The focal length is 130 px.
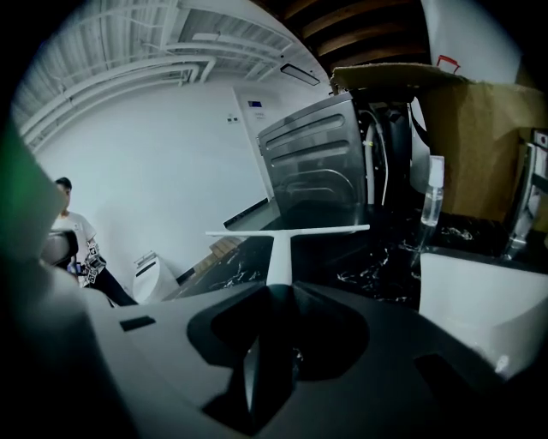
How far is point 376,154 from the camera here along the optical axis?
1.194 ft

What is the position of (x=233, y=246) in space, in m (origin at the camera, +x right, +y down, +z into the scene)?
(-0.568, 0.372, 1.550)

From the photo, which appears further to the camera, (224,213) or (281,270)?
(224,213)

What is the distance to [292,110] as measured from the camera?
2.45 metres

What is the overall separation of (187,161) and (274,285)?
1.91 meters

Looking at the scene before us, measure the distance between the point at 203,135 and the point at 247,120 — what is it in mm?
836

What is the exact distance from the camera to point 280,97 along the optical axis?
2181 mm

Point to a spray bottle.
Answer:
(431, 201)

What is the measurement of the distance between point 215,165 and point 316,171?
163.2 cm

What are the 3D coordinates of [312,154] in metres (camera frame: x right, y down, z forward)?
(0.140, -0.259, 0.496)

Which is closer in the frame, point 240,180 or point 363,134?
point 363,134

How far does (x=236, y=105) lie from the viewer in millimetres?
1651

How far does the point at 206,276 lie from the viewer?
7.58 inches

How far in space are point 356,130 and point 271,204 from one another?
206.7 centimetres

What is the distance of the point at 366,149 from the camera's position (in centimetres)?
35.8

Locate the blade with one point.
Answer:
(287, 234)

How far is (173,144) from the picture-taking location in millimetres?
1217

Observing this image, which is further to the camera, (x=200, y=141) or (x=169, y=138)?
(x=200, y=141)

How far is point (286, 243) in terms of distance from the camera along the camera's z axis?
128 millimetres
